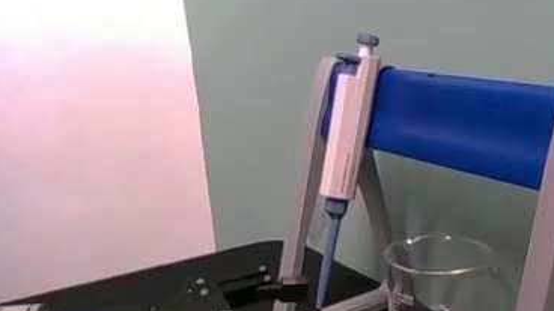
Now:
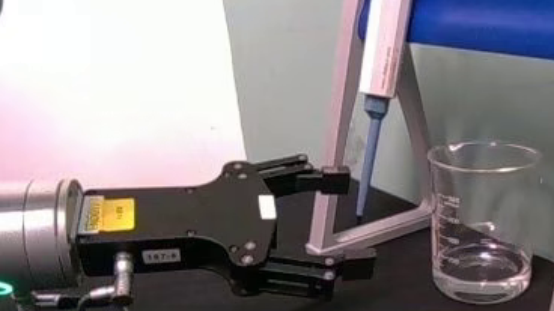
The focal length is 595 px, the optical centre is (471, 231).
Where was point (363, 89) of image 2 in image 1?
[324, 191]
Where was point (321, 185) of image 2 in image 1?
[280, 295]
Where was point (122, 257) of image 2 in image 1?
out of view
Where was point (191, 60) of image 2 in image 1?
[160, 130]
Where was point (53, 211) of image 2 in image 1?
out of view
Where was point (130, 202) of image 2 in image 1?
out of view
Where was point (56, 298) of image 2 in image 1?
out of view
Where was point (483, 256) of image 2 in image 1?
out of view
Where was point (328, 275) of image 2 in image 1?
out of view
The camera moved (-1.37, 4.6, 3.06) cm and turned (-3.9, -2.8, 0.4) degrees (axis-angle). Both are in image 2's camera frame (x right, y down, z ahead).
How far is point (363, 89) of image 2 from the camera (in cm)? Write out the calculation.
Match in image 1: (324, 191)
Lens distortion: small
With the camera's turn undone = (324, 191) rotated by (3.9, 2.8, -0.4) degrees = (353, 152)
Shift in y = 152 - 89 = 63 px
Pixels from centre = 152 - 231 = -79 px
Depth = (focal length · move down - pixels from centre · move ahead) / shift = (595 · 4.6 - (-79) · 3.06) / 63 = (2737 - (-241.74)) / 63 = 2978.74 / 63 = 47.3 cm
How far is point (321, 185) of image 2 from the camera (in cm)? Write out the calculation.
Match in image 1: (280, 295)
Lens distortion: small
With the camera's turn undone = (280, 295) rotated by (3.9, 2.8, -0.4) degrees = (313, 255)
Shift in y = 255 - 185 = 70 px
Pixels from centre = 255 - 231 = 24 px
Depth = (focal length · move down - pixels from centre · move ahead) / shift = (595 · 4.6 - 24 · 3.06) / 70 = (2737 - 73.44) / 70 = 2663.56 / 70 = 38.1 cm
